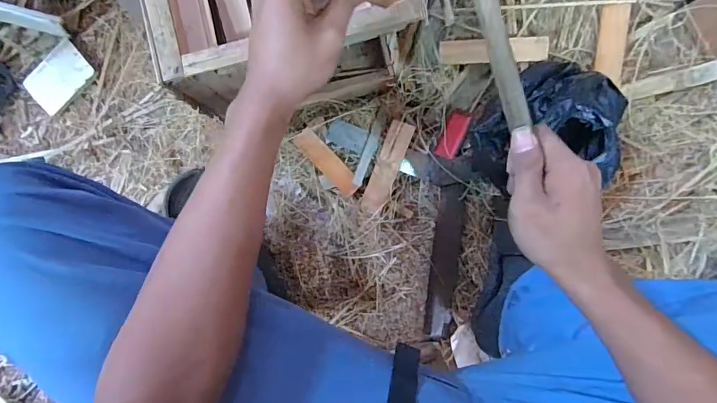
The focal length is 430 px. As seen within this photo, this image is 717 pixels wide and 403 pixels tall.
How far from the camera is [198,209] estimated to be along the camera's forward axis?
0.999 feet

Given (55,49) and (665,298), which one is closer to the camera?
(665,298)

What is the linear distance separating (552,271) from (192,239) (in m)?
0.280

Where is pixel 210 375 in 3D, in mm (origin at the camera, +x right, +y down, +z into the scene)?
(-104, 121, 294)

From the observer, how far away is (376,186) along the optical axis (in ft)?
2.257

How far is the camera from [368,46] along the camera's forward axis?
0.678 m

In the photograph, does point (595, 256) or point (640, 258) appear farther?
point (640, 258)

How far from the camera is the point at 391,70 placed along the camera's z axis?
64.3 centimetres

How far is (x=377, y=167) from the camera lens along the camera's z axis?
682 millimetres

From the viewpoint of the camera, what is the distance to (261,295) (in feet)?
1.275

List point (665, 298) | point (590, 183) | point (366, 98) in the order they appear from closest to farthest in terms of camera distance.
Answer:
1. point (590, 183)
2. point (665, 298)
3. point (366, 98)

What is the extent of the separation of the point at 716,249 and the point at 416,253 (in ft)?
1.408

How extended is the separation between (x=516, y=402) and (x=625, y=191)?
426 mm

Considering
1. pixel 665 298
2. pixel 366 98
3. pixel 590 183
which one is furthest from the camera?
pixel 366 98

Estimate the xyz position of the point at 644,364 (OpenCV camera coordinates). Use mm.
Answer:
(207, 120, 346)

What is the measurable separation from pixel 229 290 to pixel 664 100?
2.347ft

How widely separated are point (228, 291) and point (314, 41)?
19.5 centimetres

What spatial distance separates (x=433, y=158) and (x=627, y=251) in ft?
1.060

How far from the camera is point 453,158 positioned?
685mm

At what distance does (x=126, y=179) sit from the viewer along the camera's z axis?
0.733 metres

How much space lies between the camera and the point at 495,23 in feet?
1.053

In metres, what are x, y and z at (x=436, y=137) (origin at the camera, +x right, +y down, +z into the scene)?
(0.118, -0.100, 0.694)

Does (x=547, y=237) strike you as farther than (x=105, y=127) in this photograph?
No
